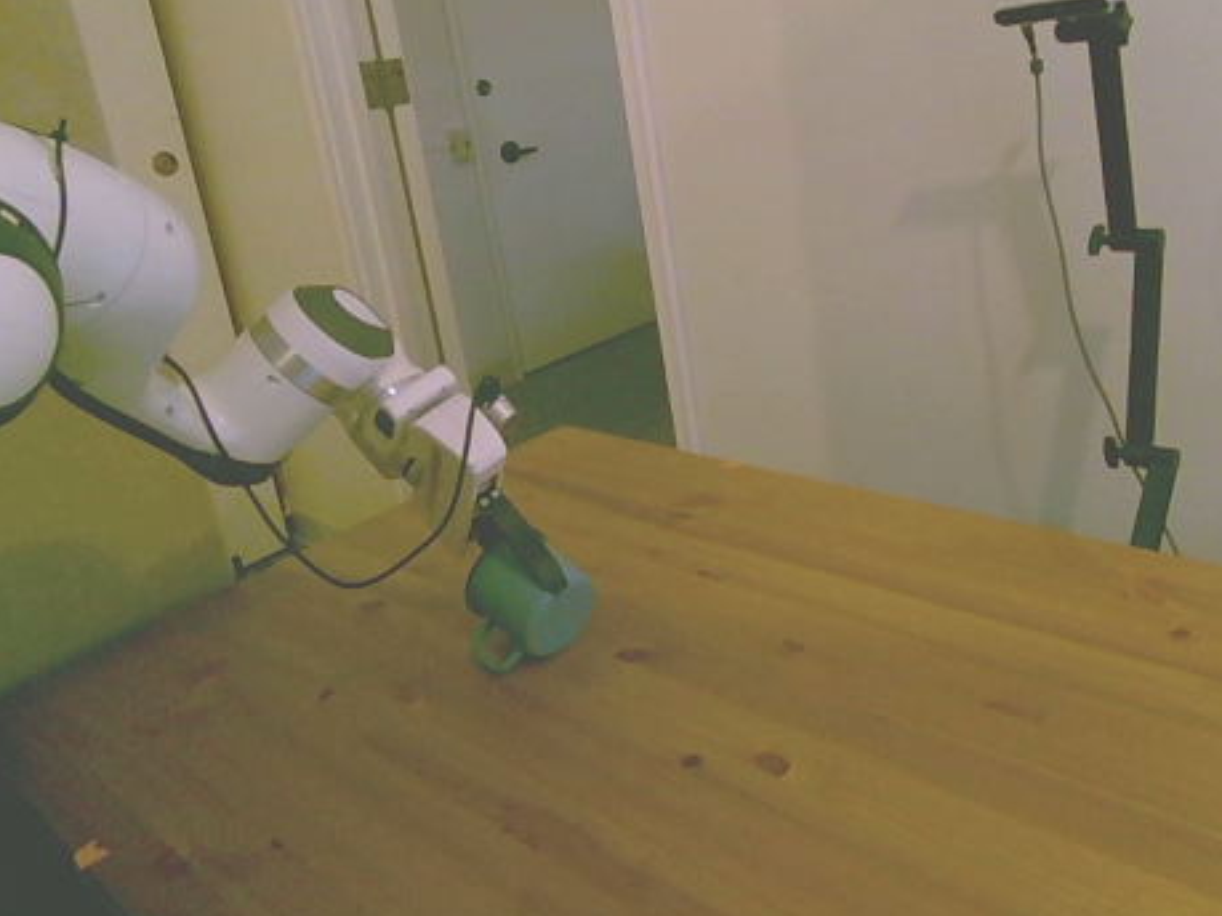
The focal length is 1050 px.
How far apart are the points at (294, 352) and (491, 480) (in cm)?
18.9
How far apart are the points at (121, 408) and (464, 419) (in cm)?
24.3
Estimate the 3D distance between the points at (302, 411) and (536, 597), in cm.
25.1
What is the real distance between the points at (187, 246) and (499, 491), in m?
0.327
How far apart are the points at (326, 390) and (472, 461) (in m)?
0.132
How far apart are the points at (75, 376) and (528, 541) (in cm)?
35.8
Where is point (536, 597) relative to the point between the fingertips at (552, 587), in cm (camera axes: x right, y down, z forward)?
-1.5, 1.2, 1.1
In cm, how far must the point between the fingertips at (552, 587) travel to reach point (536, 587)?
2.3
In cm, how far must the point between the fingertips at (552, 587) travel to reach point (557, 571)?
2.7
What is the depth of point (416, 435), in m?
0.858
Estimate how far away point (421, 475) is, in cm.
91.9
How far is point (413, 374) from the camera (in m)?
0.921
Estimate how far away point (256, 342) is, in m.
0.823
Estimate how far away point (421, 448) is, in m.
0.878
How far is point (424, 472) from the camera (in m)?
0.915
